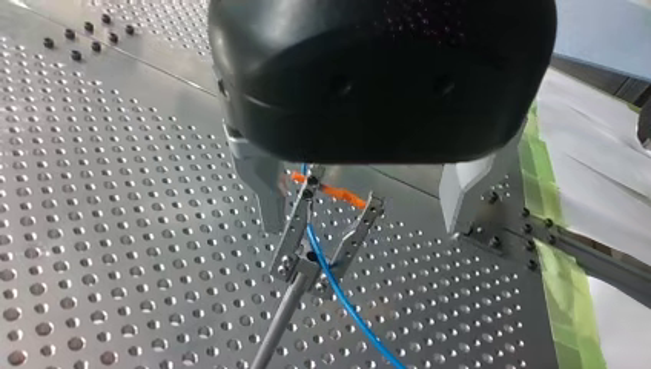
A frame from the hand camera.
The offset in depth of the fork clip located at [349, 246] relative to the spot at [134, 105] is -248 mm.
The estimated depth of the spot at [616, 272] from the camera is 518 mm.
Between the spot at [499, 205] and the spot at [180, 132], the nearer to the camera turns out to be the spot at [180, 132].
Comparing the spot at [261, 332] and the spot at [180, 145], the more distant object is the spot at [180, 145].
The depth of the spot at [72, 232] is 319 mm.
